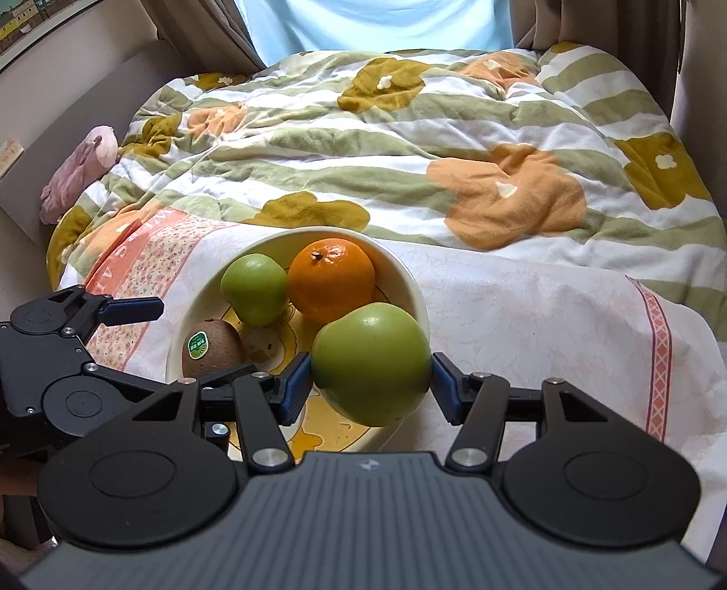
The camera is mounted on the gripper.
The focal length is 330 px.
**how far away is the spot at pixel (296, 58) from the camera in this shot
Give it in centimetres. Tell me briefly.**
Depth: 107.5 cm.

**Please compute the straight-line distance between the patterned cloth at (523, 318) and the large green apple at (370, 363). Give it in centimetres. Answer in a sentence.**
It's about 15.0 cm.

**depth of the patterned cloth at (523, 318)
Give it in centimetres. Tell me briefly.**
Close to 22.1 cm.

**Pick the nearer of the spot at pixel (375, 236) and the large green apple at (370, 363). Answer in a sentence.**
The large green apple at (370, 363) is closer to the camera.

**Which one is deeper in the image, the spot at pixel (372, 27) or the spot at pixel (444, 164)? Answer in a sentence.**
The farther one is the spot at pixel (372, 27).

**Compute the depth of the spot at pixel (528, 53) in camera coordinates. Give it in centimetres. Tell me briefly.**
About 80.7 cm.

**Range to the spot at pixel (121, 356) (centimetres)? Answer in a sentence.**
That's 29.1 cm.

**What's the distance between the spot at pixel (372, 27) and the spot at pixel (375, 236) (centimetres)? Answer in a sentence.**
It's about 112.9 cm.

